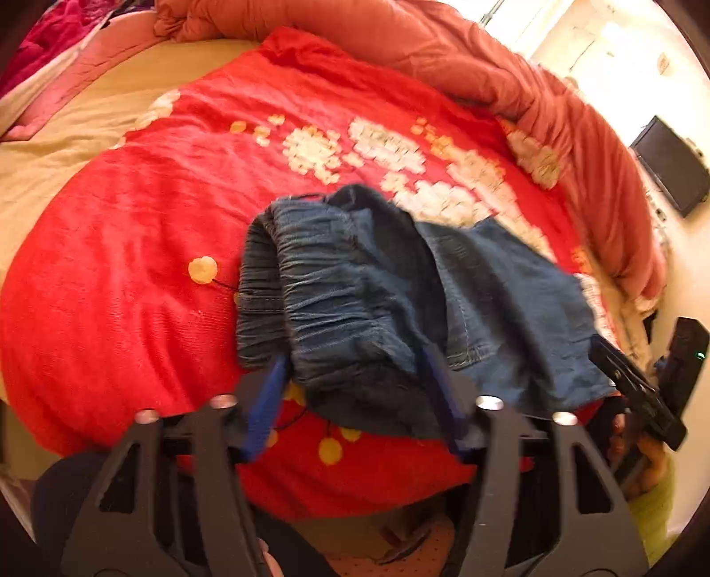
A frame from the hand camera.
(1) Which has the larger distance to the camera, pixel (x=278, y=180) or pixel (x=161, y=183)?
Solution: Pixel (x=278, y=180)
(2) Could you estimate how far pixel (x=377, y=305) is from the camera (centimeters)?
Solution: ~12.0 centimetres
(3) Straight-line distance, pixel (x=520, y=368) to pixel (x=505, y=174) (centimeters)?
Solution: ~44.0 centimetres
(4) Depth of pixel (x=520, y=368) from the viewer (centimeters)?
Solution: ~17.4 centimetres
